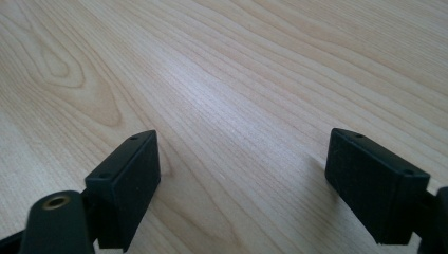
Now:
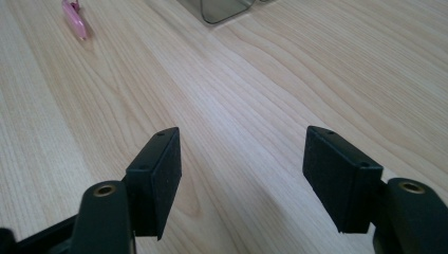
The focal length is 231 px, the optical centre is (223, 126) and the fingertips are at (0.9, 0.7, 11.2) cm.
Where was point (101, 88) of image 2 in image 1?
[12, 29]
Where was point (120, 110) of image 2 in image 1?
[34, 46]
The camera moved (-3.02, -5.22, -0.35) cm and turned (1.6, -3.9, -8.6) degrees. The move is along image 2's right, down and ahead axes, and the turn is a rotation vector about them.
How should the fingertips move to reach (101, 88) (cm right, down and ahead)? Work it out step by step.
Match in image 1: (12, 29)
Lens distortion: small
With the camera's turn undone = (12, 29) rotated by (-1.6, 3.9, 8.6) degrees = (56, 14)
Shift in y = 14 - 88 = -74 px
Pixels from centre = 14 - 126 = -112 px
Depth = (focal length * move down - pixels from centre * move ahead) / shift = (231 * (-5.22) - (-112) * (-0.35)) / (-74) = (-1205.82 - 39.2) / (-74) = -1245.02 / (-74) = 16.8 cm
Right of the camera = (x - centre x) * depth / focal length = (101 - 223) * 16.8 / 231 = -8.9 cm
Down from the camera = (y - centre y) * depth / focal length = (88 - 126) * 16.8 / 231 = -2.8 cm
From the fingertips = (right, down, depth) - fingertips = (-8.9, -2.8, 16.8) - (0.9, 0.7, 11.2) = (-9.8, -3.5, 5.6) cm
If I closed now, would that point be between the fingertips? no
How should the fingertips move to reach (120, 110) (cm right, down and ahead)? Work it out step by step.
Match in image 1: (34, 46)
Lens distortion: small
With the camera's turn undone = (34, 46) rotated by (-1.6, 3.9, 8.6) degrees = (73, 32)
Shift in y = 32 - 110 = -78 px
Pixels from centre = 32 - 126 = -94 px
Depth = (focal length * move down - pixels from centre * move ahead) / shift = (231 * (-5.22) - (-94) * (-0.35)) / (-78) = (-1205.82 - 32.9) / (-78) = -1238.72 / (-78) = 15.9 cm
Right of the camera = (x - centre x) * depth / focal length = (120 - 223) * 15.9 / 231 = -7.1 cm
Down from the camera = (y - centre y) * depth / focal length = (110 - 126) * 15.9 / 231 = -1.1 cm
From the fingertips = (right, down, depth) - fingertips = (-7.1, -1.1, 15.9) - (0.9, 0.7, 11.2) = (-8.0, -1.8, 4.7) cm
If I closed now, would that point be between the fingertips? no
